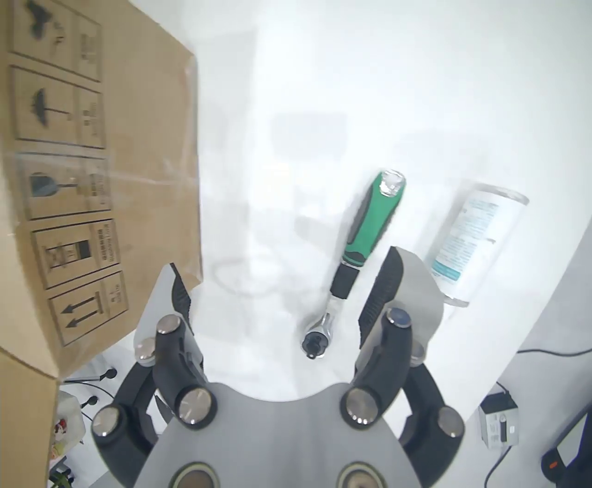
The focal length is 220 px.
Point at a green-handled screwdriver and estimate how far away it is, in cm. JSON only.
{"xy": [383, 197], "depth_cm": 18.6}
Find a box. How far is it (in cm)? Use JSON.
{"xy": [99, 146], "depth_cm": 13.1}
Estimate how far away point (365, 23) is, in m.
0.17
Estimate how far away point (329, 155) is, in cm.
20.4
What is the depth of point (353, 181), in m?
0.20
